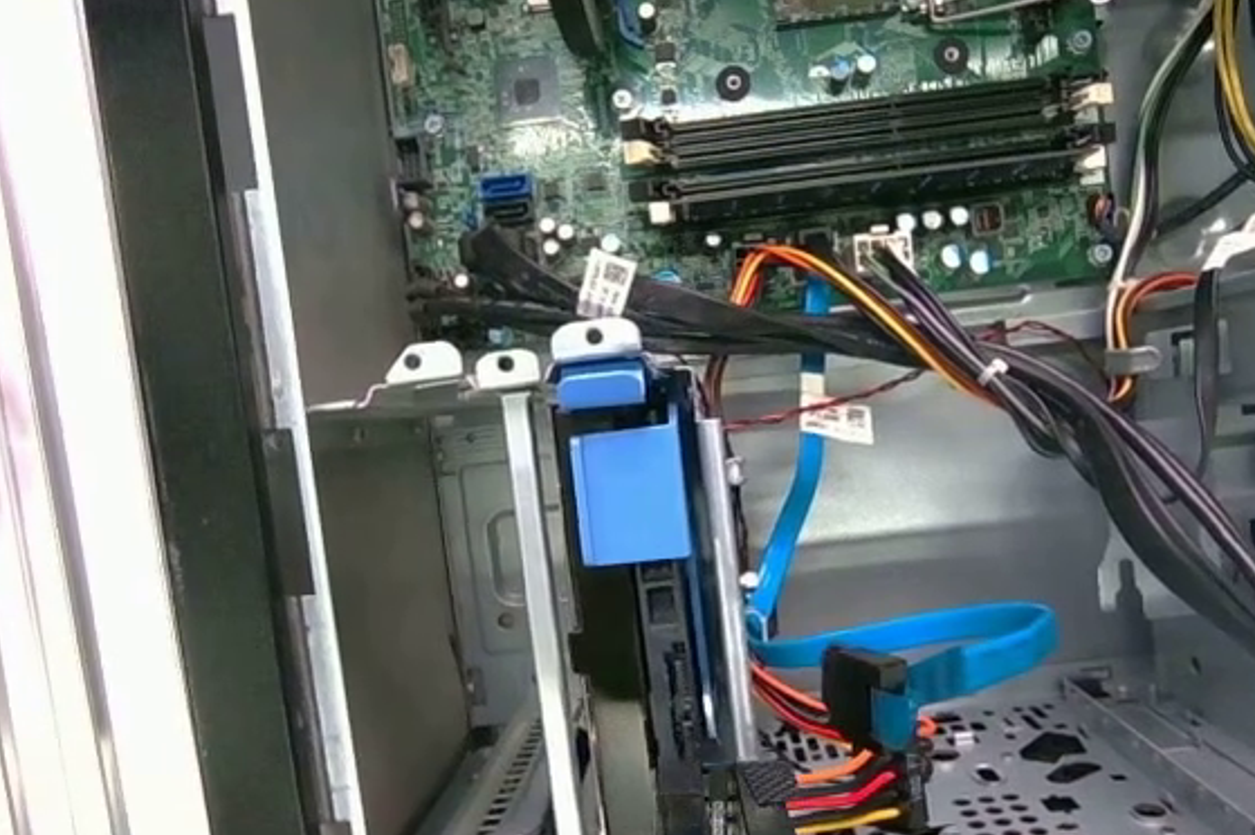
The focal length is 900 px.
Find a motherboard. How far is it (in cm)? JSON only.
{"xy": [665, 90], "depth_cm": 30.6}
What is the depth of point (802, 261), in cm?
26.9
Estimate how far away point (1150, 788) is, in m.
0.25
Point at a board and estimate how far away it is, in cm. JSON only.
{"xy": [492, 97], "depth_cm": 30.9}
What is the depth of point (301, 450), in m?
0.17
